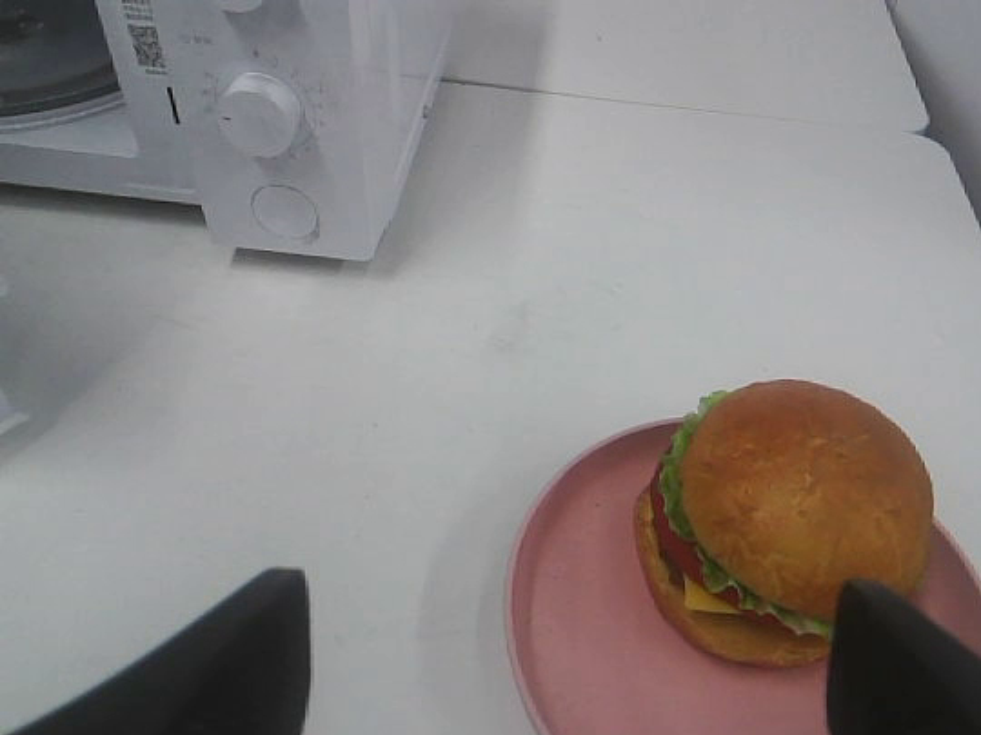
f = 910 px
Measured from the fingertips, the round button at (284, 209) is 42.9 centimeters away.
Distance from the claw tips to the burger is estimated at 22.0 centimeters.
